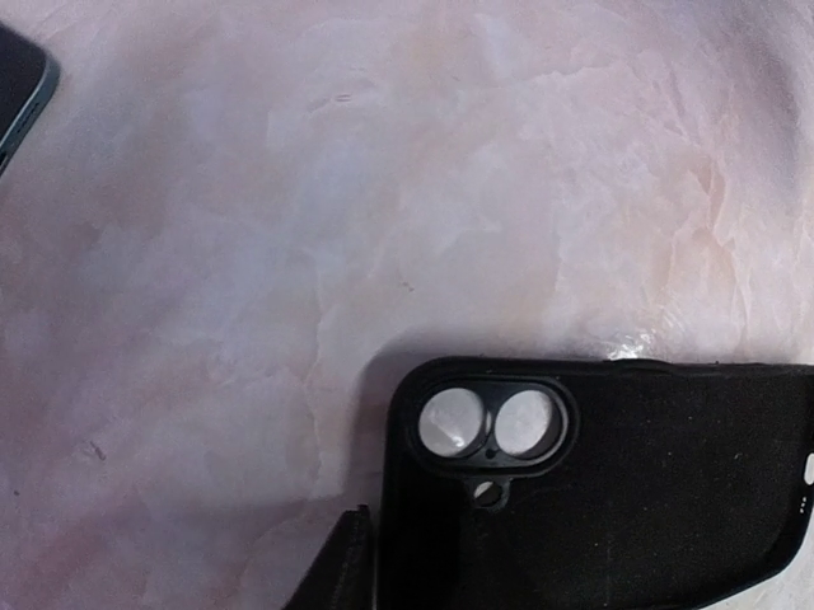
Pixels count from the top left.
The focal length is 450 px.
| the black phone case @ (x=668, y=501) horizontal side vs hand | Right. |
